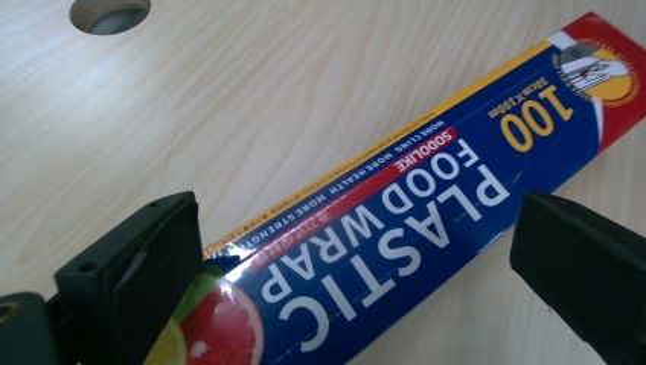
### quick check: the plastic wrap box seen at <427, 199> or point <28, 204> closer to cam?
plastic wrap box seen at <427, 199>

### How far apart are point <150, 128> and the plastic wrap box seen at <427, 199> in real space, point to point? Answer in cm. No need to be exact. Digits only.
15

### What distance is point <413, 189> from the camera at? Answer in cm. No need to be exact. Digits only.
11

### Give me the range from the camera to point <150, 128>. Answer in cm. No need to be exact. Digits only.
17

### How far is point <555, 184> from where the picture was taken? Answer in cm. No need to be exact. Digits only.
12

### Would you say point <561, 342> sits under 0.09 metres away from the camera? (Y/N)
N

